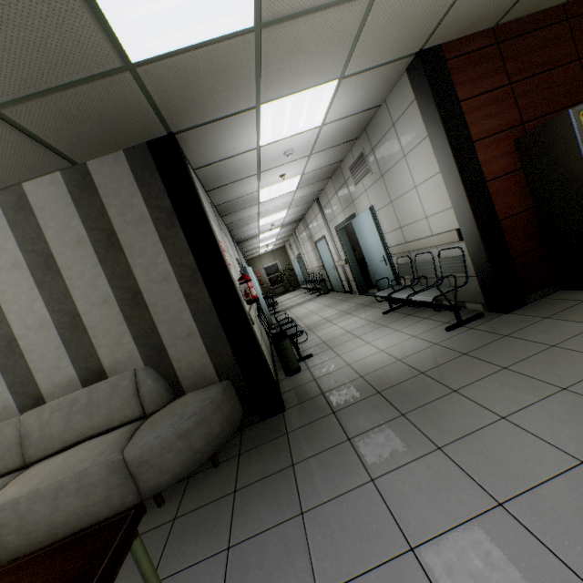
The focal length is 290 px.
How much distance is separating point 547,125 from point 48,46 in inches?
173

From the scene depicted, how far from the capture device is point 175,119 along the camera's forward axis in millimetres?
2912

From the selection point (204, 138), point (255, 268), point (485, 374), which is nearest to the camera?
point (485, 374)

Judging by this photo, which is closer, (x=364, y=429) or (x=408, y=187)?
(x=364, y=429)

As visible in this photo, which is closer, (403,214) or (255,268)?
(403,214)

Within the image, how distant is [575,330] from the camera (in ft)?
8.87

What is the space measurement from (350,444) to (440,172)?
343 centimetres

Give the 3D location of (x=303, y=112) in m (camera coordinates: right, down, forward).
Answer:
(0.16, -2.29, 3.73)

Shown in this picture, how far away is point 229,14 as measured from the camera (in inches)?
80.0

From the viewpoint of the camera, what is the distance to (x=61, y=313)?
3.07 metres

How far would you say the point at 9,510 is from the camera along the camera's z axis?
2.29 metres

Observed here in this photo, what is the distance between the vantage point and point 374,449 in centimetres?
218

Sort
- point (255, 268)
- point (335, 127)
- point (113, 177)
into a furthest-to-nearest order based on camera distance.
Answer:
point (255, 268)
point (335, 127)
point (113, 177)

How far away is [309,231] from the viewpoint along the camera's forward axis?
12.2m

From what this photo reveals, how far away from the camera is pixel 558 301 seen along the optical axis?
3387 mm

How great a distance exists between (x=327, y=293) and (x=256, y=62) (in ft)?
32.2

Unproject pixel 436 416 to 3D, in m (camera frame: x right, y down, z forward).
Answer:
(1.13, 0.98, 2.27)

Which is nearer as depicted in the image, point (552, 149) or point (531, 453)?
point (531, 453)

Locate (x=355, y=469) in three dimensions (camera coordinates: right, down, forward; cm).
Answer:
(45, 126, 206)

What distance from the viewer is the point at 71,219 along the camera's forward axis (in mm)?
3053

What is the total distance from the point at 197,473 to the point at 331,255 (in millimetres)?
8361

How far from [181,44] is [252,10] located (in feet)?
1.84

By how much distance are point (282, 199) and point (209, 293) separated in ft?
17.0
